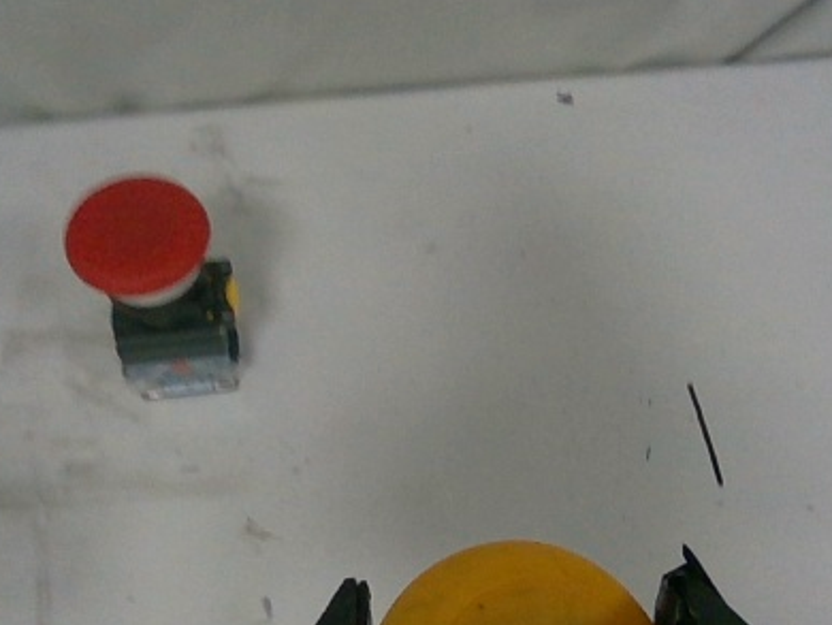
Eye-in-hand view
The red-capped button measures 3.7 centimeters across.
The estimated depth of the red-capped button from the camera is 22.3 centimeters.
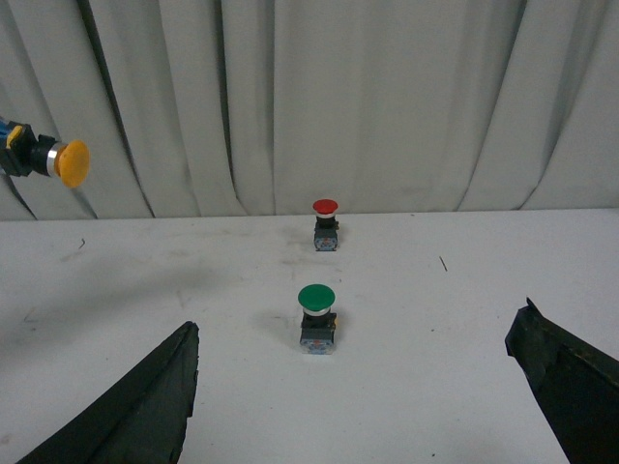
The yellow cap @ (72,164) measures 2.6 centimeters across.
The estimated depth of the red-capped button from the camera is 57.5 centimeters.
